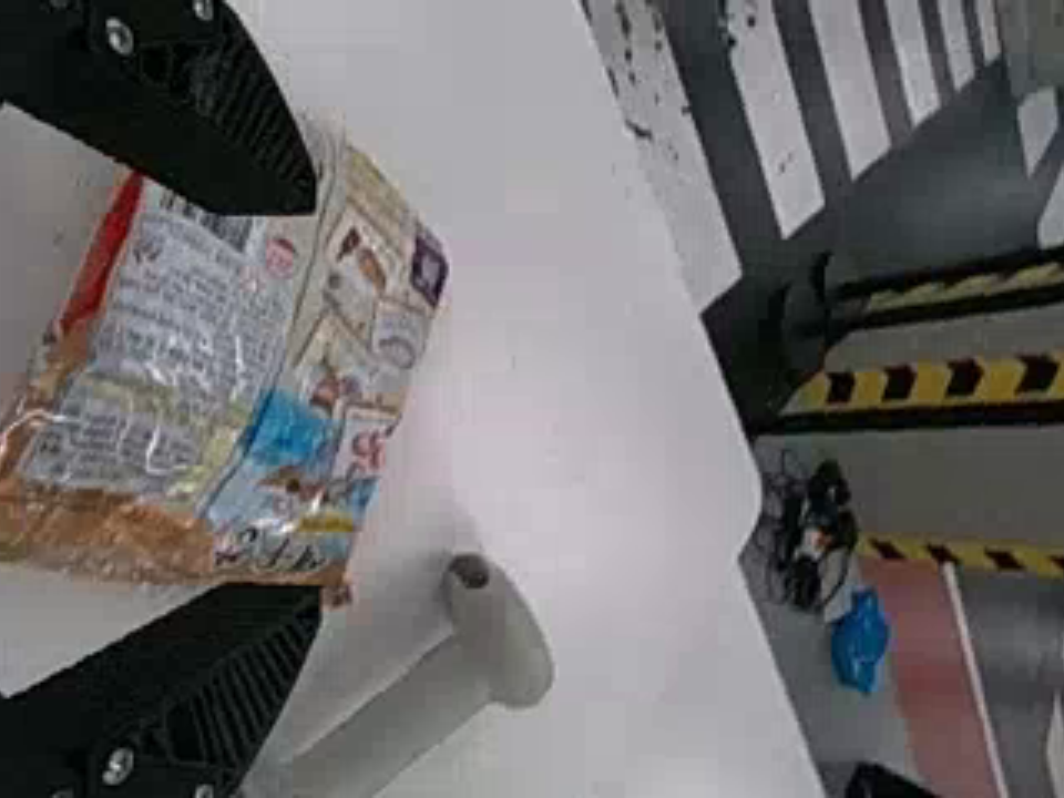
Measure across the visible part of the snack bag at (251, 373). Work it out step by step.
Real span ≈ 14.0 cm
Edges: (62, 312), (397, 421)
Span in the image = √((397 − 62)² + (421 − 312)²) = 352 px
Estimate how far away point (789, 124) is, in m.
2.48
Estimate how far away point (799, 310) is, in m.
2.37
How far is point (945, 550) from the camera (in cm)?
237.6
